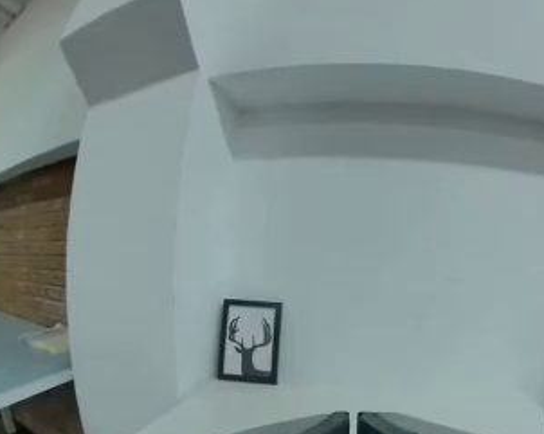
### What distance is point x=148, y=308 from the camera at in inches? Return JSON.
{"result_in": 22.3}

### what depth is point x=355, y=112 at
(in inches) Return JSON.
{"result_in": 26.7}

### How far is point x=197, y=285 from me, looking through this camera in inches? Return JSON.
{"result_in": 24.2}

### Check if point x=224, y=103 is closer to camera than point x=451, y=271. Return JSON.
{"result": false}

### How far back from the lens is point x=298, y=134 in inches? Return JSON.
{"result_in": 28.4}

